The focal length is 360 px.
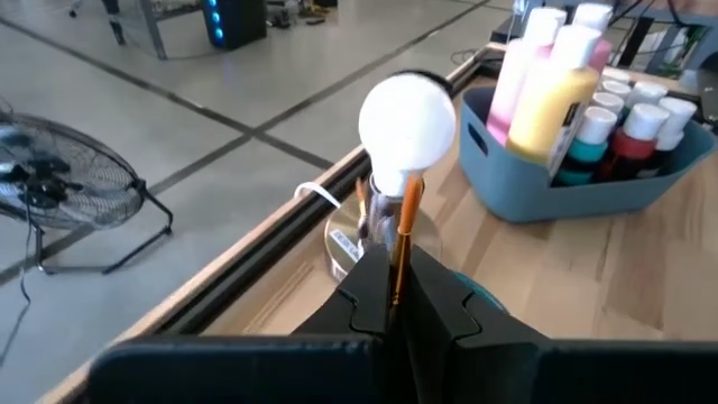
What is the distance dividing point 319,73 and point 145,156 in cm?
141.0

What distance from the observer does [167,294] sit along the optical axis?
1252 mm

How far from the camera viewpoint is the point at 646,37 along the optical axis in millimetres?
2186

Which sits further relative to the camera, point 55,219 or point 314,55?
point 314,55

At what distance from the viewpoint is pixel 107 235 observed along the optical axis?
1441mm

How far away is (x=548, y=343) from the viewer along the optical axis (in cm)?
3.6

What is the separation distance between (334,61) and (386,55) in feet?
1.487

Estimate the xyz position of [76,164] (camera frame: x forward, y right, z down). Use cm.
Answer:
(115.9, -91.7, -13.1)

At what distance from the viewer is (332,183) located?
1.201 ft

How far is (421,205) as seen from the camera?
1.182ft

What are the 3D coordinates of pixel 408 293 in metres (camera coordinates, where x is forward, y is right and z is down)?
(0.085, 0.011, 0.021)

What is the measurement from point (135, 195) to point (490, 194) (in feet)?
4.231

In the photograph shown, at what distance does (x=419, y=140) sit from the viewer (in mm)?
211

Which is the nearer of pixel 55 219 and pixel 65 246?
pixel 55 219

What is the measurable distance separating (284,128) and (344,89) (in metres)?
0.658

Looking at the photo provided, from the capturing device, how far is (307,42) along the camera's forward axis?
330.5 cm

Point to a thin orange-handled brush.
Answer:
(401, 229)

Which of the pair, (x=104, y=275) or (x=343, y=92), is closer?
(x=104, y=275)
